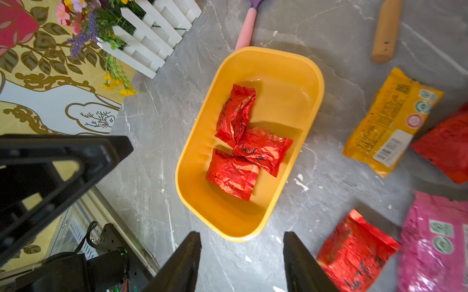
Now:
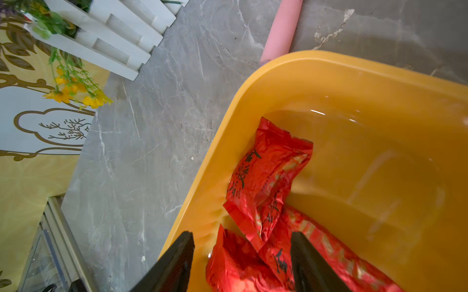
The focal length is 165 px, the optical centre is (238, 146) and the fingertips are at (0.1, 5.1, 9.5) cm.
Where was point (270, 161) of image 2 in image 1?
[236, 100]
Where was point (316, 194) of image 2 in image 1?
[263, 121]
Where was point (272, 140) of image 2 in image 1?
[238, 92]
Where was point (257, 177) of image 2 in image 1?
[230, 108]
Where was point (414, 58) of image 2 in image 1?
[301, 51]
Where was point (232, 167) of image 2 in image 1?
[219, 111]
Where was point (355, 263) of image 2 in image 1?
[273, 135]
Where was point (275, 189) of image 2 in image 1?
[240, 114]
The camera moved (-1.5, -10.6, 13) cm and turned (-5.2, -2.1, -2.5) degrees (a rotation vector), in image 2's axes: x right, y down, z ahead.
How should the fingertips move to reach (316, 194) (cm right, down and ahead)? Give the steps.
Same point in image 1: (263, 121)
Lens distortion: small
Without the rotation = (263, 121) rotated by (5.2, 2.1, 2.5) degrees = (271, 106)
Shift in y = 106 - 194 = -88 px
Pixels from centre = 106 - 146 = -40 px
Depth = (focal length * move down - pixels from centre * move ahead) / shift = (165 * (-10.6) - (-40) * 13) / (-88) = (-1749 - (-520)) / (-88) = -1229 / (-88) = 14.0 cm
Right of the camera: about 6.7 cm
Down from the camera: about 3.8 cm
Offset = (right, down, depth) - fingertips = (6.7, 3.8, 14.0) - (0.1, 5.1, 9.5) = (6.6, -1.3, 4.5) cm
Between the fingers? no
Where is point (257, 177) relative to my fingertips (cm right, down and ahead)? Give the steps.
Same point in image 1: (230, 108)
Lens distortion: small
Without the rotation = (230, 108) rotated by (5.2, 2.1, 2.5) degrees = (238, 92)
Shift in y = 92 - 177 = -85 px
Pixels from centre = 92 - 146 = -54 px
Depth = (focal length * move down - pixels from centre * move ahead) / shift = (165 * (-10.6) - (-54) * 13) / (-85) = (-1749 - (-702)) / (-85) = -1047 / (-85) = 12.3 cm
Right of the camera: about 1.4 cm
Down from the camera: about 2.1 cm
Offset = (right, down, depth) - fingertips = (1.4, 2.1, 12.3) - (0.1, 5.1, 9.5) = (1.3, -3.0, 2.8) cm
Between the fingers? no
